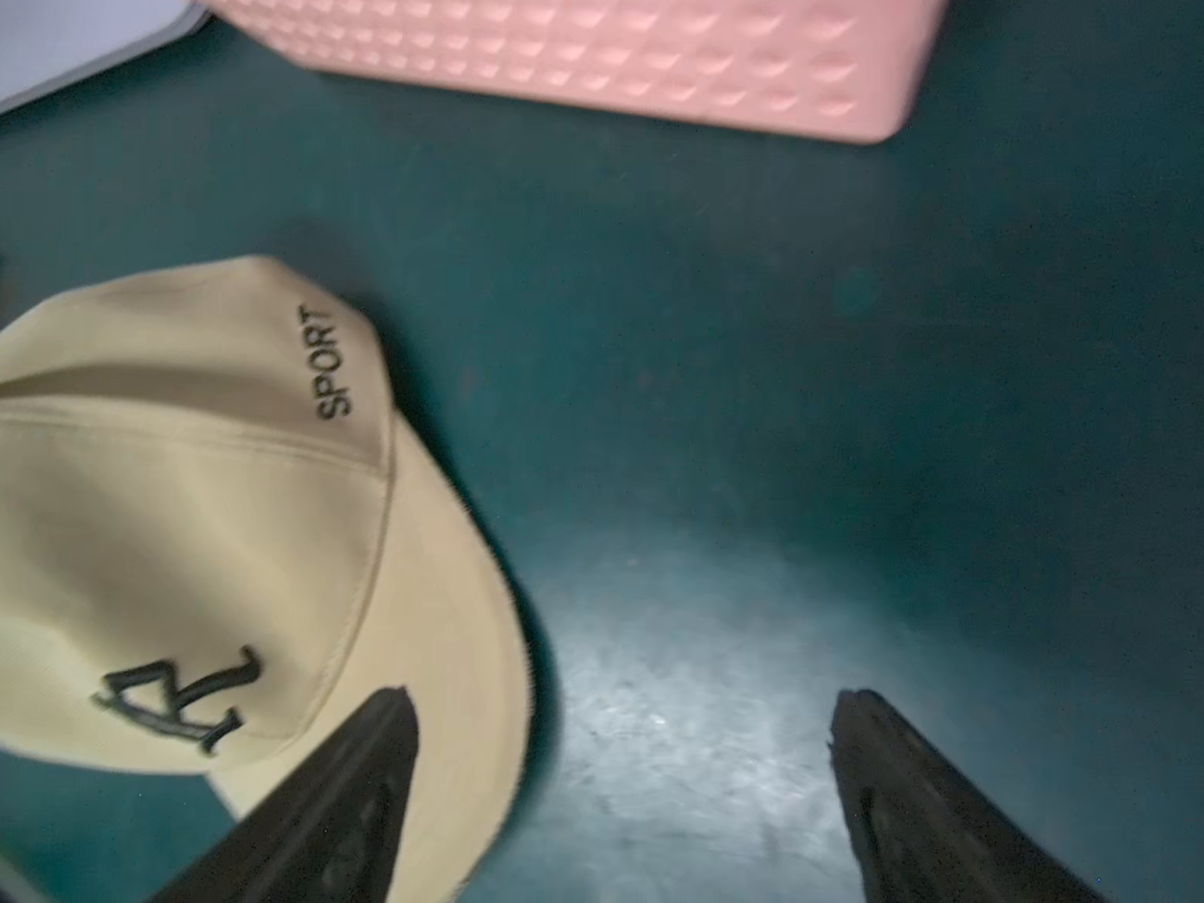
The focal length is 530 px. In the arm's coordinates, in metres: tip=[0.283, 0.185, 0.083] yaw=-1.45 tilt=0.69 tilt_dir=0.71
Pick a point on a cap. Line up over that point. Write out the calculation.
Cap: pixel (167, 546)
Spot straight below the gripper: (716, 621)
Error right in the picture ≈ -0.159 m
Error up in the picture ≈ 0.020 m
Picture right, in the arm's axes = (cos(yaw), sin(yaw)) = (cos(-1.45), sin(-1.45)) = (0.121, -0.993)
Picture up, in the arm's axes = (-sin(yaw), cos(yaw)) = (0.993, 0.121)
Move = error right × picture right + error up × picture up = -0.159 × (0.121, -0.993) + 0.020 × (0.993, 0.121) = (0.001, 0.160) m
Target = tip + move = (0.283, 0.185) + (0.001, 0.160) = (0.284, 0.345) m
Length of the move = √(0.001² + 0.160²) = 0.160 m
Lined up to begin with (within 0.02 m)? 0.160 ≥ 0.02, so no
